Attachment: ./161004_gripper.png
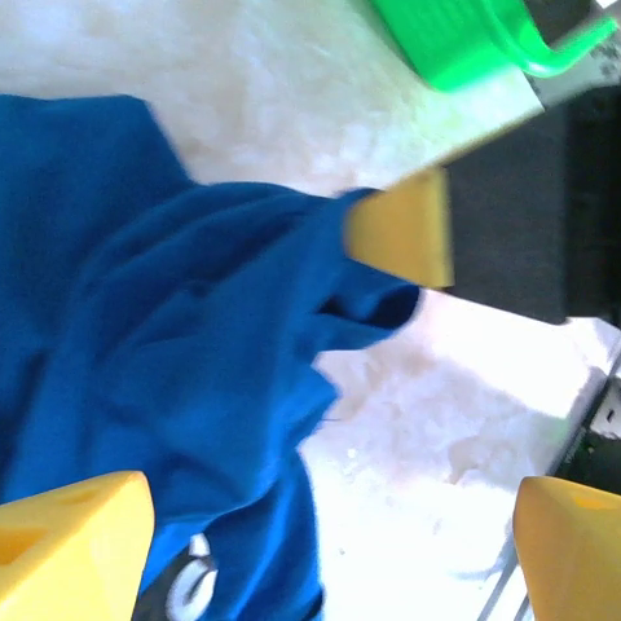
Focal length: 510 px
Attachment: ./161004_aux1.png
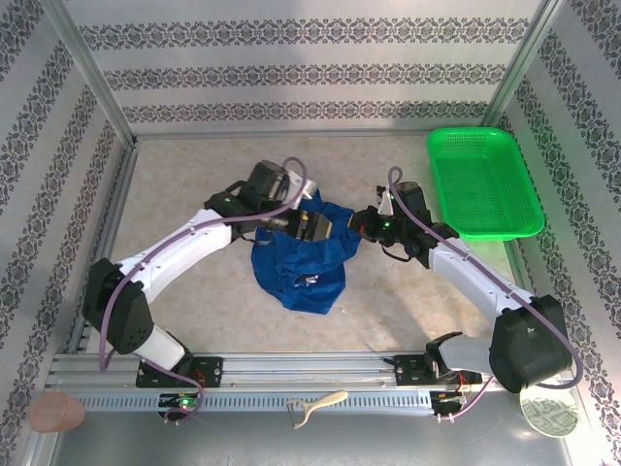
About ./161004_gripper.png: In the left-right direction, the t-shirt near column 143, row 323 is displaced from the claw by 7.3 centimeters to the left.
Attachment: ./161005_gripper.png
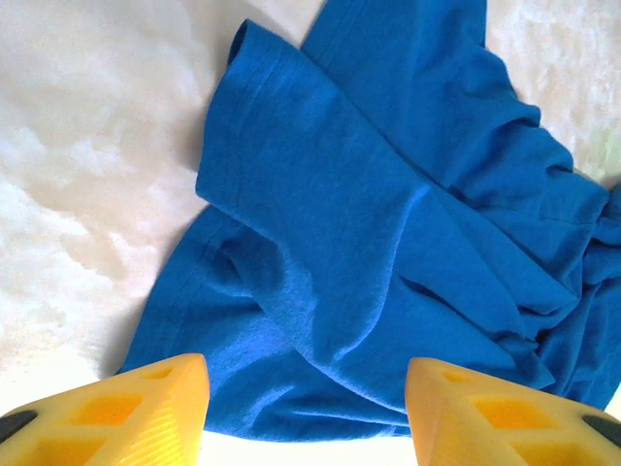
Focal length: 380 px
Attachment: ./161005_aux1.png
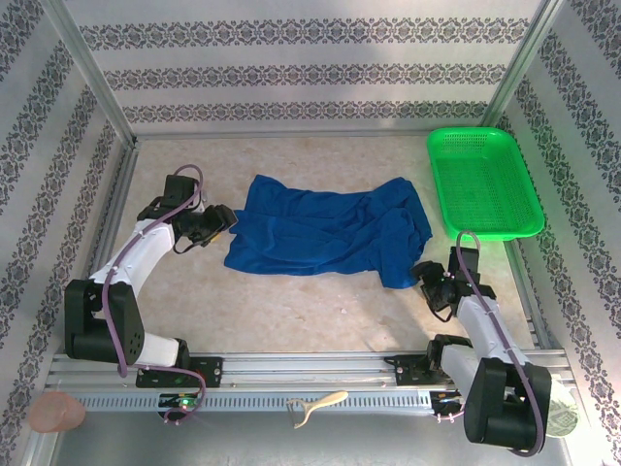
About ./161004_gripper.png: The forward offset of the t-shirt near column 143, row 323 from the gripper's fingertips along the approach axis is 10.5 centimeters.
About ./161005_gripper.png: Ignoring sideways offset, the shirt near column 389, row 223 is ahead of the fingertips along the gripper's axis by 12.4 centimeters.
